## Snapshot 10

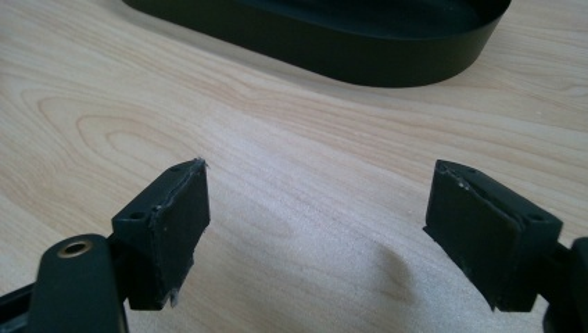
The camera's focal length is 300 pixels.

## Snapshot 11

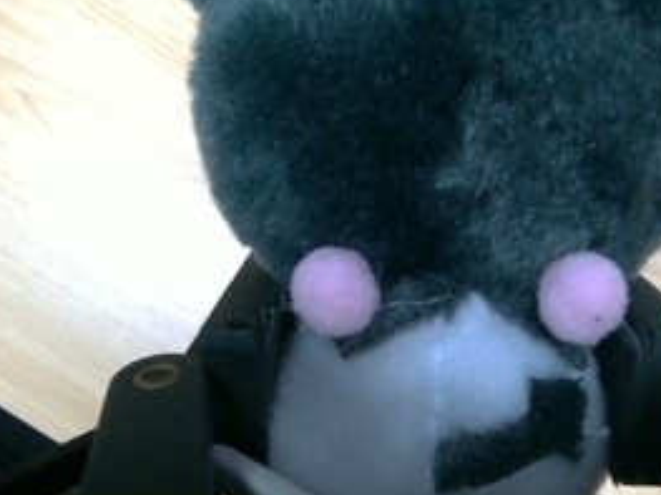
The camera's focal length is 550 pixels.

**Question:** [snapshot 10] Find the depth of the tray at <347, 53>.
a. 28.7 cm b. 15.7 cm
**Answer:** b

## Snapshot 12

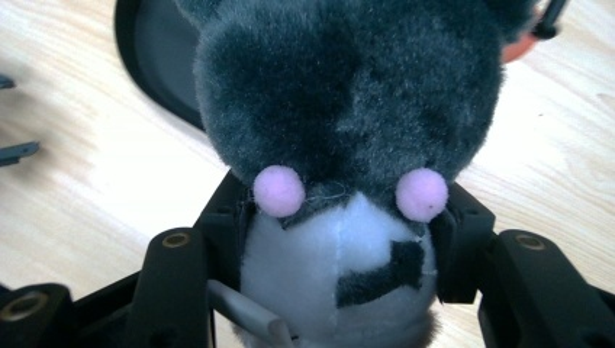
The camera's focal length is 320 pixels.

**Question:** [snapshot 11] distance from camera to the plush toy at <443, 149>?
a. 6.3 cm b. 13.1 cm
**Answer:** a

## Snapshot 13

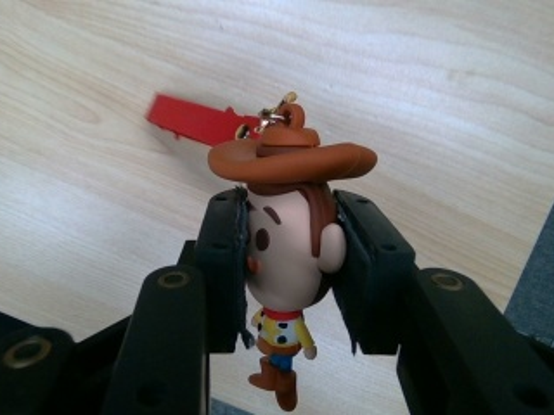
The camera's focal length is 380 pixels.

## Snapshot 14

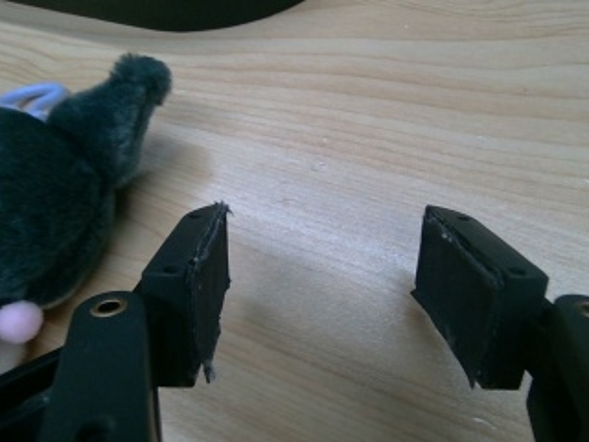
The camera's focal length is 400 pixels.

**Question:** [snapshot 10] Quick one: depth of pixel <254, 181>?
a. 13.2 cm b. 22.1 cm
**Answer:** a

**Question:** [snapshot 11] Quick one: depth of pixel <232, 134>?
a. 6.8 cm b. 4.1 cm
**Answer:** a

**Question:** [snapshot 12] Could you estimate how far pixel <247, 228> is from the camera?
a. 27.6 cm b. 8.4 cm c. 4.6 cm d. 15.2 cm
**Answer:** b

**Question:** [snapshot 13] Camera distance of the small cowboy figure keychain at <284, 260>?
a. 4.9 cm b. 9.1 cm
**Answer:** b

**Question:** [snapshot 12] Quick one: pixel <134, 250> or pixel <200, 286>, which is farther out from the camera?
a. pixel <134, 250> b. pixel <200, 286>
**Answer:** a

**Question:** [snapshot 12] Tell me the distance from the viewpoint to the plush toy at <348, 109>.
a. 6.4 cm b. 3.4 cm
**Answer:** a

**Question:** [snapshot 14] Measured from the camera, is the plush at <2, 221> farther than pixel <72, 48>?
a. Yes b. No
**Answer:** b

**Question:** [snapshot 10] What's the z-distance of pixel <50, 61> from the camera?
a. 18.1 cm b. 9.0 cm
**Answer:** a

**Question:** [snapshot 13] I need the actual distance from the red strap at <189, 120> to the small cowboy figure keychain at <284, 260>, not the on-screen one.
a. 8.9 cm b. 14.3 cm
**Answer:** b

